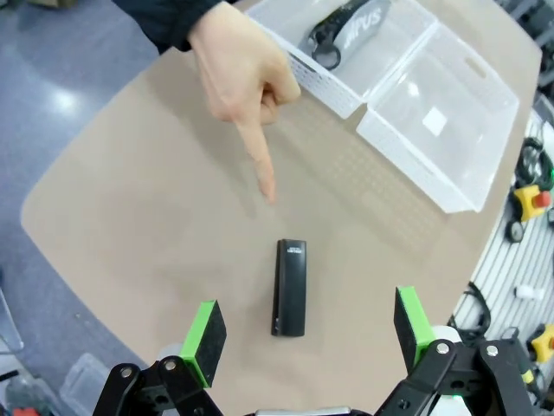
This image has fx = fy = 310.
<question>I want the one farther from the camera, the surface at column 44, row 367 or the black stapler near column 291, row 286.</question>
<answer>surface at column 44, row 367</answer>
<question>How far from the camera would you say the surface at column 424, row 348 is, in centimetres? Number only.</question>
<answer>9.1</answer>
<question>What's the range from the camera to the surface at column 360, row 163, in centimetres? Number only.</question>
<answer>43.6</answer>
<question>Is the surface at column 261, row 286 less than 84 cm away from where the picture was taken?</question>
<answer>yes</answer>
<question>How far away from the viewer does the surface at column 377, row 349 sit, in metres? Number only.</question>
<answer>0.387</answer>
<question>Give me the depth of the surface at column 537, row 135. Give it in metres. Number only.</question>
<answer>0.690</answer>
